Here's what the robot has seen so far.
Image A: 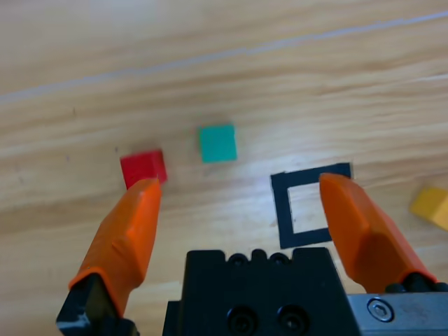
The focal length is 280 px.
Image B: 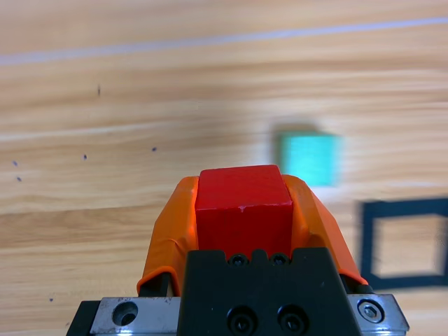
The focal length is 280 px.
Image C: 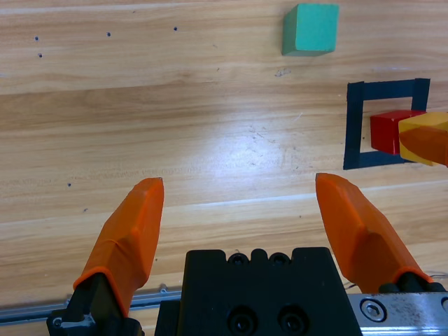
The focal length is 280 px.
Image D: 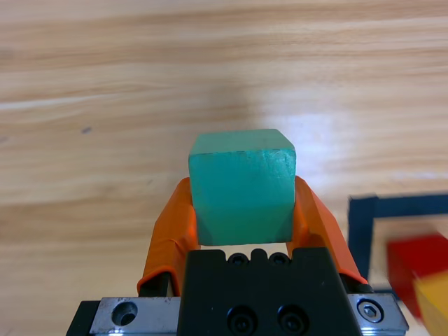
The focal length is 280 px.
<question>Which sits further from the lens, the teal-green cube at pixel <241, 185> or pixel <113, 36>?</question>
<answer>Pixel <113, 36>.</answer>
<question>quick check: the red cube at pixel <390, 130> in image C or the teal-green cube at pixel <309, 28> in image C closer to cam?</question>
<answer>The teal-green cube.</answer>
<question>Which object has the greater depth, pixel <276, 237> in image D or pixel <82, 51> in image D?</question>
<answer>Pixel <82, 51> in image D.</answer>
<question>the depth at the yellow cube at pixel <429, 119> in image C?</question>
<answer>~0.262 m.</answer>
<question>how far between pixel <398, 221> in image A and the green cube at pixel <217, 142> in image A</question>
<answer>~0.258 m.</answer>
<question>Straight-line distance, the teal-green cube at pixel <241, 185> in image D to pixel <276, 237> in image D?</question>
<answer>~0.029 m.</answer>
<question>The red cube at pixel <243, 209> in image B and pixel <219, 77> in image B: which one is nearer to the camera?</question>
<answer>The red cube at pixel <243, 209> in image B.</answer>
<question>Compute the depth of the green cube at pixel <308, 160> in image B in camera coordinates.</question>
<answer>~0.213 m.</answer>
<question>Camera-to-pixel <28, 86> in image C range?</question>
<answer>~0.280 m.</answer>
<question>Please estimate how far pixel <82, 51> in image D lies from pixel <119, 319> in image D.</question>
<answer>~0.172 m.</answer>
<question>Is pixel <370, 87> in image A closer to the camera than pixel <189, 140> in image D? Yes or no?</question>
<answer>No.</answer>
